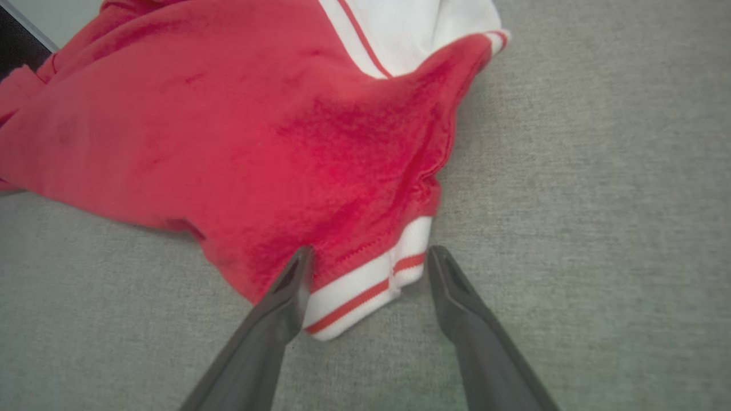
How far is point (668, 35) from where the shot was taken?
11.5 cm

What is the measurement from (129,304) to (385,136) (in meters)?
0.14

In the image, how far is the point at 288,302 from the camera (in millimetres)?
80

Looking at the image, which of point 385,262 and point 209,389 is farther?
point 385,262

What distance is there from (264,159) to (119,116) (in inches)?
3.86

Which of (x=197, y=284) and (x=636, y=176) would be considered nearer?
(x=636, y=176)

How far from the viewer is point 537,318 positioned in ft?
0.29

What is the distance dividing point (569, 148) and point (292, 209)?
10.9 cm

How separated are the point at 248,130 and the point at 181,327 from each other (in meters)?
0.09

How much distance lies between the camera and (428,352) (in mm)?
93

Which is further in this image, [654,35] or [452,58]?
[654,35]

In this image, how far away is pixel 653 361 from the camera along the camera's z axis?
7.5 cm

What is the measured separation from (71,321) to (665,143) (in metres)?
0.28

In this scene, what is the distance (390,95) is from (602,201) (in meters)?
0.08

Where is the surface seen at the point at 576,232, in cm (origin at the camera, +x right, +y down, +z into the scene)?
(7.2, 0.1, 9.4)

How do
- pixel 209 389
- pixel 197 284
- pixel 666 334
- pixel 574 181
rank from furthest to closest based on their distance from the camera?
pixel 197 284, pixel 574 181, pixel 666 334, pixel 209 389

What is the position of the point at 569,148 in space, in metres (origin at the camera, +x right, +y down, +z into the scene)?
(0.078, -0.031, 0.105)

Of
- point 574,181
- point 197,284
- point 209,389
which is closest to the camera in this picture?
point 209,389

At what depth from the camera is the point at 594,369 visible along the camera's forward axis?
7.9cm

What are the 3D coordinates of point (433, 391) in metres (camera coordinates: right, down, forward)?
(0.022, 0.051, 0.088)

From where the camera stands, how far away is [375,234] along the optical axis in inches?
4.16

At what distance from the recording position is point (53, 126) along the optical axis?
0.17m

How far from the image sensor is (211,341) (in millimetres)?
115
